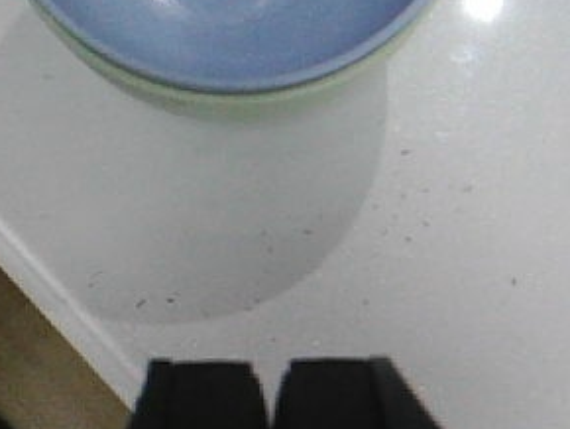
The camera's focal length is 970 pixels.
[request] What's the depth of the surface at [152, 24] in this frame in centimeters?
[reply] Somewhere near 30.8 cm.
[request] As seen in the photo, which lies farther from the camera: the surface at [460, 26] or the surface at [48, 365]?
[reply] The surface at [48, 365] is further away.
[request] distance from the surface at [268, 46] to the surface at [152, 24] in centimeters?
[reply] It comes to 3.8 cm.
